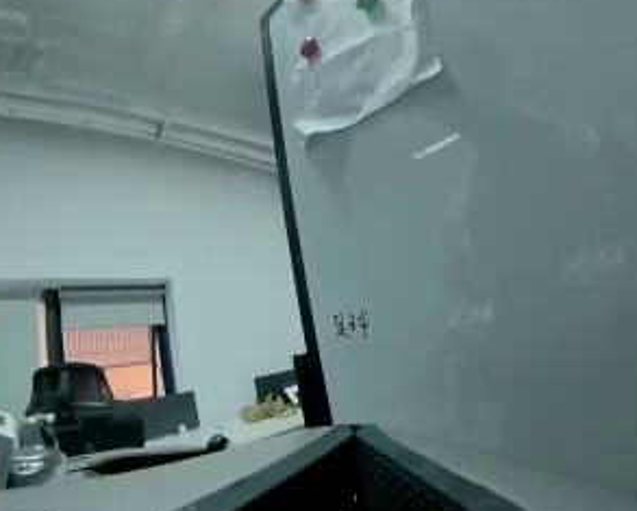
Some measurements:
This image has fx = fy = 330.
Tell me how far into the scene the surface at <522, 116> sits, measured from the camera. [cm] Around 21.7 cm.
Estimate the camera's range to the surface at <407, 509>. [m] Around 0.069 m.
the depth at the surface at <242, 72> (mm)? Around 2675 mm.
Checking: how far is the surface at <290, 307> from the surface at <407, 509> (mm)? Around 2786 mm.
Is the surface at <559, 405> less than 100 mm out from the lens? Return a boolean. False
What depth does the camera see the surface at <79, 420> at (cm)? Around 96.4 cm.
